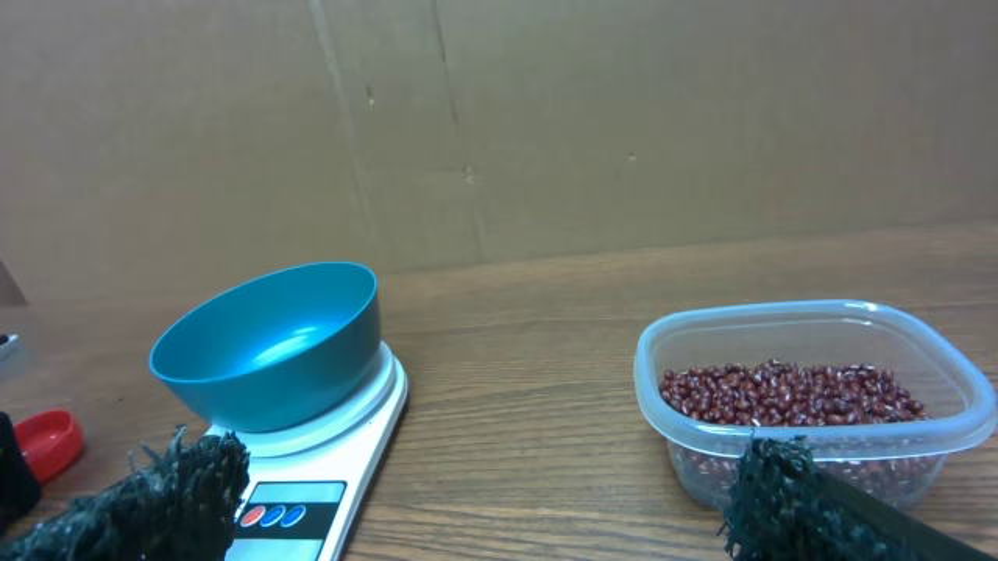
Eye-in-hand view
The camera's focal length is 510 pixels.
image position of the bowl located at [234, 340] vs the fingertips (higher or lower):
higher
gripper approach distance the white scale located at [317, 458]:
18.9 centimetres
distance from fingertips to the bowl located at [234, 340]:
40.5 centimetres
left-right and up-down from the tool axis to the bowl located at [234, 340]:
22.6 centimetres left; 15.7 centimetres down
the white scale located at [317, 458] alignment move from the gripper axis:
12.3 centimetres left; 18.4 centimetres down
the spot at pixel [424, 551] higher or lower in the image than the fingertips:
lower
